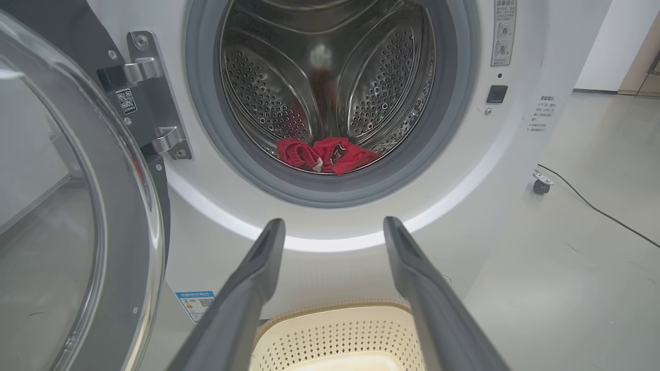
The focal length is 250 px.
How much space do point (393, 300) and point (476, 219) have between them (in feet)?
0.680

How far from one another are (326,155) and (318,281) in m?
0.205

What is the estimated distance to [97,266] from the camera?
7.21 inches

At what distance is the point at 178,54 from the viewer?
9.64 inches

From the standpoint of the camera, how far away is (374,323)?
399 millimetres

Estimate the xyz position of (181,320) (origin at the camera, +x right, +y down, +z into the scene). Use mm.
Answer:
(-279, 268, 479)

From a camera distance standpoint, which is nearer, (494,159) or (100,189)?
(100,189)

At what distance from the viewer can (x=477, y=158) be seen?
331mm

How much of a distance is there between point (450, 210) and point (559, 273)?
0.509 meters

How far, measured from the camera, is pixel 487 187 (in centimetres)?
34.1

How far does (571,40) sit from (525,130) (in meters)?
0.100

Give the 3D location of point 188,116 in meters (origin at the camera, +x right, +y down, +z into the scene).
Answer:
(-0.153, -0.071, 0.278)

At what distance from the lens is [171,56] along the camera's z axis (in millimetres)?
245

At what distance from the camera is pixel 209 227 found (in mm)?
341

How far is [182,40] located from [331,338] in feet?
1.472

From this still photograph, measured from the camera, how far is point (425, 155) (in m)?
0.322

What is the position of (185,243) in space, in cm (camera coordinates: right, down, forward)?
(-19.8, 8.9, 35.4)

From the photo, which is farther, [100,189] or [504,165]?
[504,165]

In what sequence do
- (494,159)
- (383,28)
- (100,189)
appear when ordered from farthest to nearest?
1. (383,28)
2. (494,159)
3. (100,189)

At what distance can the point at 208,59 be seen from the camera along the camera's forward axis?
24.8 centimetres

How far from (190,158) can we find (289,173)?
0.125 metres

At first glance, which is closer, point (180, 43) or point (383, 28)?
point (180, 43)

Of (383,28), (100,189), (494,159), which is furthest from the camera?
(383,28)
